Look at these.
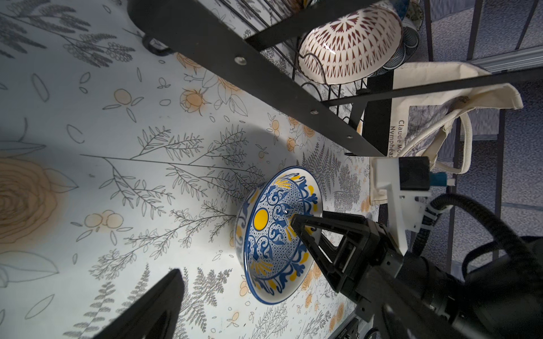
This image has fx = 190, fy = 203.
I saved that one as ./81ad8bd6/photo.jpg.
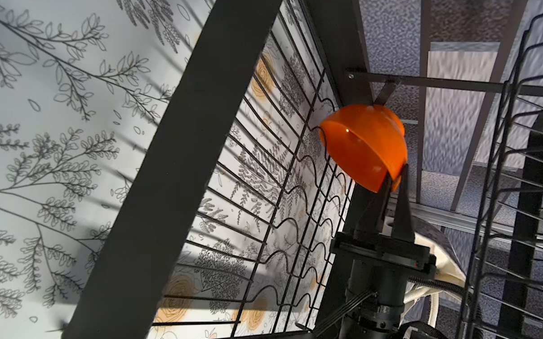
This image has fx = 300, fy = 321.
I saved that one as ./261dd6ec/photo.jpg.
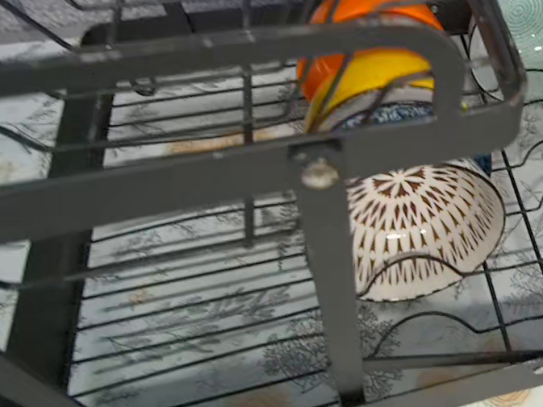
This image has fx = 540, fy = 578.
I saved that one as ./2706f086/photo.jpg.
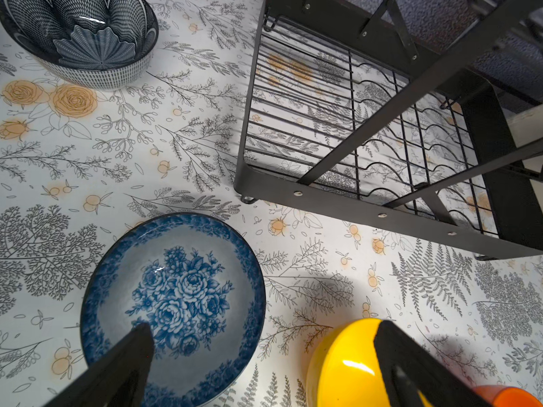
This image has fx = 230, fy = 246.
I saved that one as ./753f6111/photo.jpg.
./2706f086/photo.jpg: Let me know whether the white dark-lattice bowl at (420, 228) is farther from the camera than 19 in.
no
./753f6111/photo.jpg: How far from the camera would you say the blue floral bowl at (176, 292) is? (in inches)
7.7
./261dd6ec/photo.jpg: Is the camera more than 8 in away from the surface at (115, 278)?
no
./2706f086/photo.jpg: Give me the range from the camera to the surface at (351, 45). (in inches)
4.0
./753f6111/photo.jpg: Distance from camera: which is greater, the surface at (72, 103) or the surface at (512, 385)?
surface at (512, 385)
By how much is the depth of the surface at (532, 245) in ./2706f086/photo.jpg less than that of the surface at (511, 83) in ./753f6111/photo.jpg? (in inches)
7.3
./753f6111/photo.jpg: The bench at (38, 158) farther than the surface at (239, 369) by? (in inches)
1.6
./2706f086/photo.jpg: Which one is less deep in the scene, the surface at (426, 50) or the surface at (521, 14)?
surface at (426, 50)
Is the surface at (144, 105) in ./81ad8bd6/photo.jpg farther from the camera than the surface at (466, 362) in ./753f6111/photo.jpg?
no
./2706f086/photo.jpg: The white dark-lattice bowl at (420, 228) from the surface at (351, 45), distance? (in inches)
10.4
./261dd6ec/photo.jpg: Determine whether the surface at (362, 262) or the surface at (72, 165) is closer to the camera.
surface at (72, 165)
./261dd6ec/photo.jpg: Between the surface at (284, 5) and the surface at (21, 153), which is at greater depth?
surface at (284, 5)
